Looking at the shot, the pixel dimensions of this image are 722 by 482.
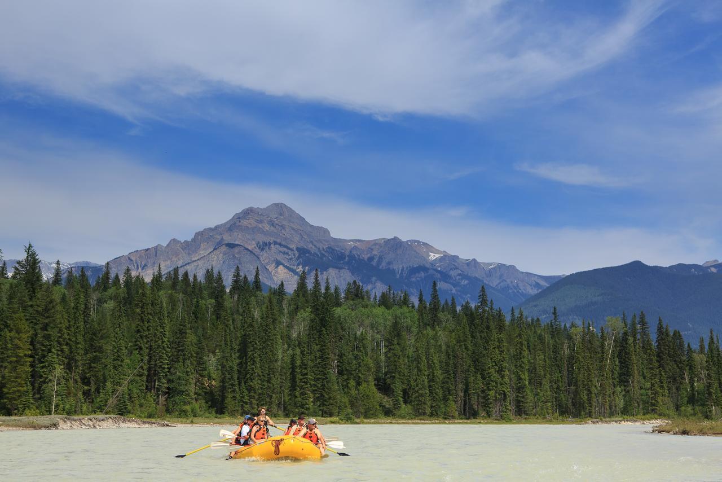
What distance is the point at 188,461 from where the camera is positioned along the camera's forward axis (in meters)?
40.3

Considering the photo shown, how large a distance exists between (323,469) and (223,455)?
1182 cm

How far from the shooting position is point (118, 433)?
68000 mm

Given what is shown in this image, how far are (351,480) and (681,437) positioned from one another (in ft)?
187

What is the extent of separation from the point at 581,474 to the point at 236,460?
830 inches

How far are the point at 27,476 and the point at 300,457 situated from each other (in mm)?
15202

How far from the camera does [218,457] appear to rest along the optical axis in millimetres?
43750

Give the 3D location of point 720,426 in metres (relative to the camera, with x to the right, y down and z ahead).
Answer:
(43.88, 22.71, 77.94)

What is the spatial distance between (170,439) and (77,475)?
30.2m

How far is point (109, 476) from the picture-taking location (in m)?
31.8

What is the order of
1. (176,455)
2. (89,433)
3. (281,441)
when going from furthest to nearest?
(89,433) → (176,455) → (281,441)

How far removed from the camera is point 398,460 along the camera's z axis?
141 ft

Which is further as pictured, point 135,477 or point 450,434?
point 450,434

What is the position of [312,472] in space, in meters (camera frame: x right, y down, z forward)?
(-2.62, 12.56, 34.69)

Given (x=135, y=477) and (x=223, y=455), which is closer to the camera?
(x=135, y=477)

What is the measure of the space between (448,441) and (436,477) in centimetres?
3362

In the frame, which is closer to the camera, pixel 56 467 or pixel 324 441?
pixel 56 467

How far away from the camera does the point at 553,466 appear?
129 feet

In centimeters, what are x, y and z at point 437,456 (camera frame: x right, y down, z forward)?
(560, 1566, 4641)

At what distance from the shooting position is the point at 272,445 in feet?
127

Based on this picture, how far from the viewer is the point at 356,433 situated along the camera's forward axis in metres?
77.0

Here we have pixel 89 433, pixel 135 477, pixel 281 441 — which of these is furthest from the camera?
pixel 89 433

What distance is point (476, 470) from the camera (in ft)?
120
